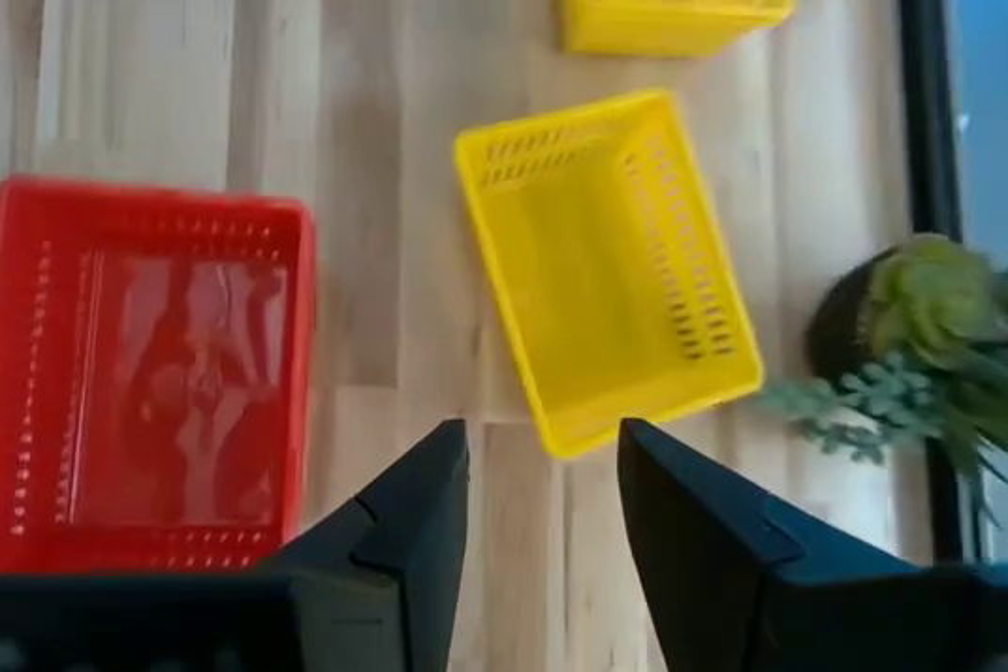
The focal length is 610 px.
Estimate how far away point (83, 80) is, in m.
0.302
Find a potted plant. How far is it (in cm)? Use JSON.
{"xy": [943, 347], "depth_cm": 29.2}
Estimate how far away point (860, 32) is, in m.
0.407
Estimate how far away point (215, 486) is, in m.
0.292
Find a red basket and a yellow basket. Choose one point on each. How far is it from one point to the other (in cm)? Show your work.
Red basket: pixel (136, 433), depth: about 28.8 cm
Yellow basket: pixel (617, 27), depth: about 33.3 cm
Difference across the image: about 32.2 cm
Depth difference = 33.3 - 28.8 = 4.5 cm
Total distance = sqrt(difference across the image^2 + depth difference^2) = sqrt(32.2^2 + 4.5^2) = 32.5 cm
